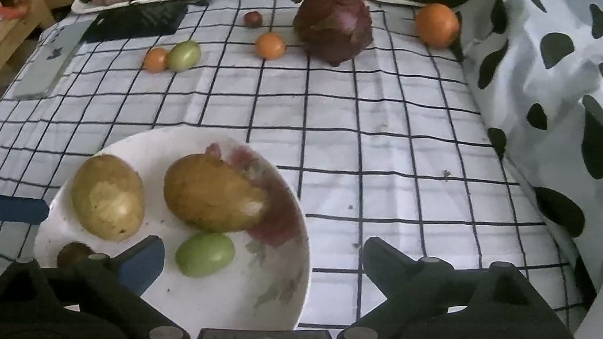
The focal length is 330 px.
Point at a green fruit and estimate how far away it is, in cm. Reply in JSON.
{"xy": [203, 254], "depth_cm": 19.8}
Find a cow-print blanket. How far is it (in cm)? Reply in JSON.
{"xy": [540, 47], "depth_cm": 22.9}
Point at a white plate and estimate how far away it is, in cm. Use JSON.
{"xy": [260, 292], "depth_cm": 20.0}
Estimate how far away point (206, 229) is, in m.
0.210
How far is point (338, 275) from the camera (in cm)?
20.8
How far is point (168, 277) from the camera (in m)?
0.212
